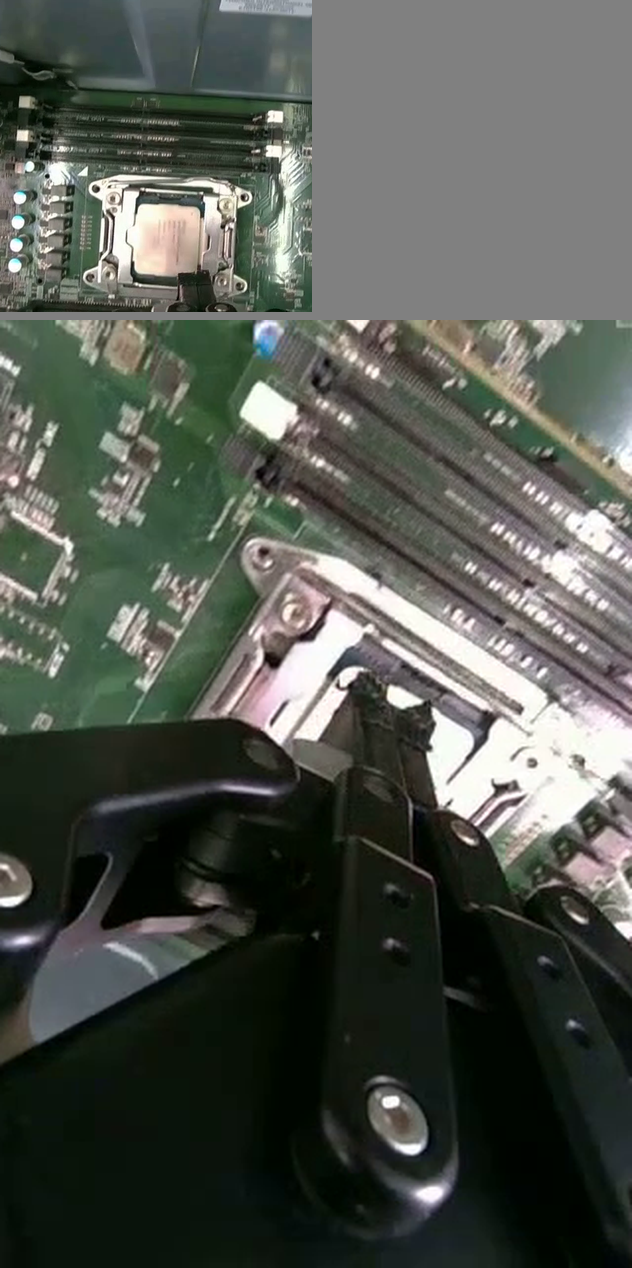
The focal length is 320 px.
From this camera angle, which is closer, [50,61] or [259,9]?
[259,9]

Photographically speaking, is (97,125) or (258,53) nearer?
(258,53)

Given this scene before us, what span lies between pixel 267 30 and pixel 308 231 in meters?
0.136

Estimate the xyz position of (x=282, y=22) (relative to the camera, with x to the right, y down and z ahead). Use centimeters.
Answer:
(4.3, -4.6, 10.5)

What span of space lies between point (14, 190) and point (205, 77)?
0.137m

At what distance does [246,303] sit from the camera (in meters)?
0.192

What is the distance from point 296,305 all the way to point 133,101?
16.6cm

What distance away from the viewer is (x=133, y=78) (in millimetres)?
185

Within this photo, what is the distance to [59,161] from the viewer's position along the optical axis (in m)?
0.203

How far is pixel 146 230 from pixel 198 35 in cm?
11.7

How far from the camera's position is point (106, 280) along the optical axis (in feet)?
0.630

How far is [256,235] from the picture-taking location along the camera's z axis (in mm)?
194

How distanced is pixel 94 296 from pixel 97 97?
125 millimetres

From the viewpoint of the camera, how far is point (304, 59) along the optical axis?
0.443 ft

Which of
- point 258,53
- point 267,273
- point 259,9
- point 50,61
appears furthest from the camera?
point 267,273

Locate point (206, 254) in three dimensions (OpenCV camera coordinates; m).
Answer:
(0.031, 0.060, 0.188)

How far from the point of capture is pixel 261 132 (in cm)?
18.9

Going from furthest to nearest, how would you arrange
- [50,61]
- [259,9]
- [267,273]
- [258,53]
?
[267,273] > [50,61] > [258,53] > [259,9]

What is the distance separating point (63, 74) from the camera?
0.190m

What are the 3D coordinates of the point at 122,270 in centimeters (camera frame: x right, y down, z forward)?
(-2.0, 6.9, 19.0)

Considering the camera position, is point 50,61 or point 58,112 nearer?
point 50,61

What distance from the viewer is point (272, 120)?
0.597 ft
